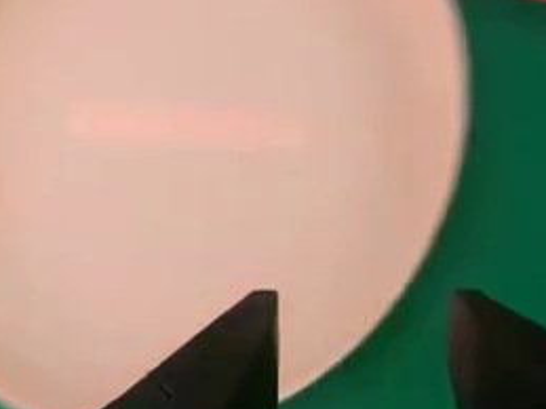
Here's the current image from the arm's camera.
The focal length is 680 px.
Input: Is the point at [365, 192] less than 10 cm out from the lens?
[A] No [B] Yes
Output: [A]
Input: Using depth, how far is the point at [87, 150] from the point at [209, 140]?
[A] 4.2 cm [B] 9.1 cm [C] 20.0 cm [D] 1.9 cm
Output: [A]
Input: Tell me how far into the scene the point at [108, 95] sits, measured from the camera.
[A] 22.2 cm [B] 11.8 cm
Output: [A]
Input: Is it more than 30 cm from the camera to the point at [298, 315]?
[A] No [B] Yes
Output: [A]
